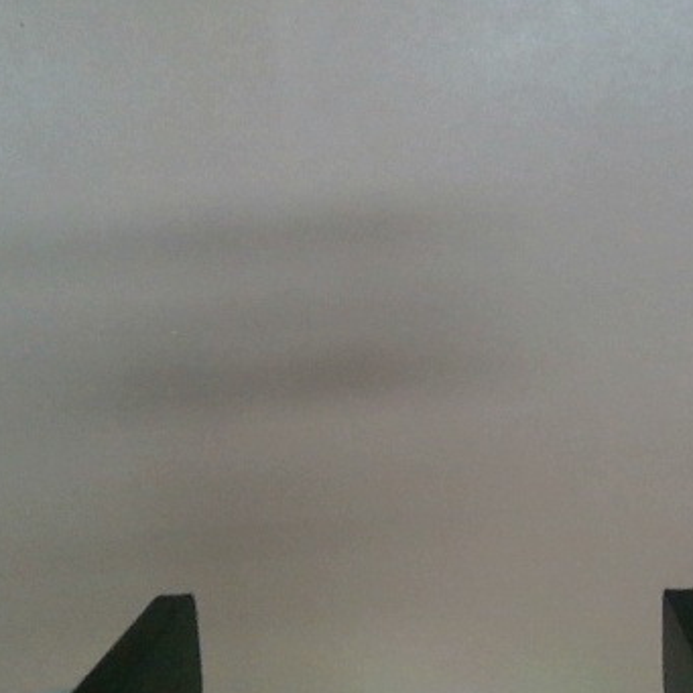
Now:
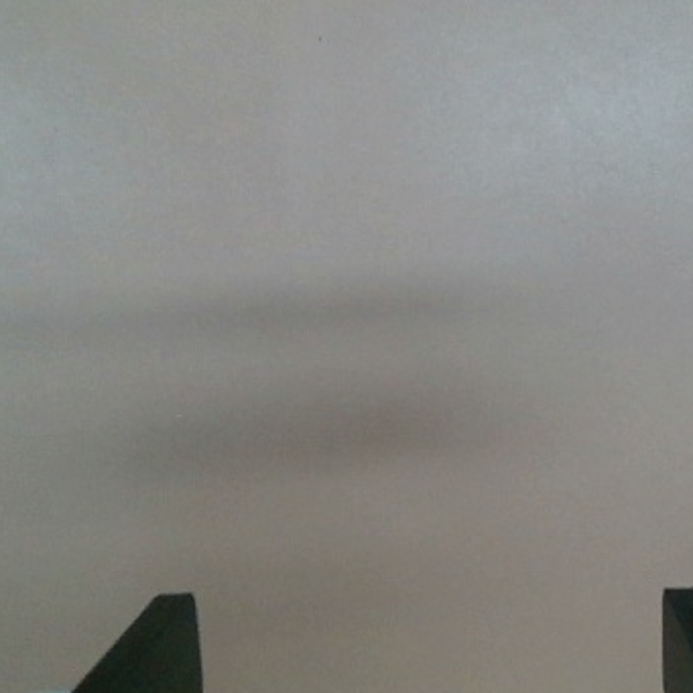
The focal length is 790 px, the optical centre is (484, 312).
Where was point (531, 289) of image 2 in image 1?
[541, 192]
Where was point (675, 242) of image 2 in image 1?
out of view
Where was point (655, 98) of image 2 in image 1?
out of view
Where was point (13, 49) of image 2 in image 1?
out of view
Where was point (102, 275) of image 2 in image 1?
[84, 185]
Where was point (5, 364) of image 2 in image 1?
out of view
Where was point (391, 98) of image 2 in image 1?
out of view
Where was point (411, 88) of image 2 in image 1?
out of view
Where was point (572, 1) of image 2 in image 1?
out of view
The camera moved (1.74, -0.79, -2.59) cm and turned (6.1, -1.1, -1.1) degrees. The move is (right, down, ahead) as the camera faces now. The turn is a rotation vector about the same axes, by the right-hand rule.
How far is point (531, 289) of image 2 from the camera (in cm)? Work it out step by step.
Same point in image 1: (541, 192)
Lens distortion: small
With the camera's turn undone = (541, 192) rotated by (-6.1, 1.1, 1.1) degrees = (557, 278)
Shift in x = 557 - 531 = 26 px
Pixels from centre = 557 - 484 = 73 px
Depth = (focal length × move right - pixels from centre × move ahead) / shift = (790 × 1.74 - 73 × (-2.59)) / 26 = (1374.6 - (-189.07)) / 26 = 1563.67 / 26 = 60.1 cm
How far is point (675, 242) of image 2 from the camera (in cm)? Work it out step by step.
Same point in image 1: out of view, so can't triangulate
Depth by eye ≈ 58.6 cm
